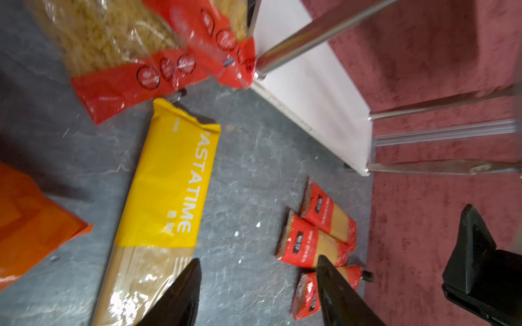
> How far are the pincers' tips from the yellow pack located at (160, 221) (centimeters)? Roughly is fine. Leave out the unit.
15
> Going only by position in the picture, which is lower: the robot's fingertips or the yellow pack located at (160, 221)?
the robot's fingertips
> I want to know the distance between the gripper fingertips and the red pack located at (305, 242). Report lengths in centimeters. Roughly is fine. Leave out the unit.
32
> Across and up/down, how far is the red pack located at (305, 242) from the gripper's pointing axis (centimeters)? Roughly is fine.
10 to the right, then 22 down
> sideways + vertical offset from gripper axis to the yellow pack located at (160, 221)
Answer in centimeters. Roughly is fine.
11 to the left, then 6 down
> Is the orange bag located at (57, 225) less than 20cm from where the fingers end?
yes
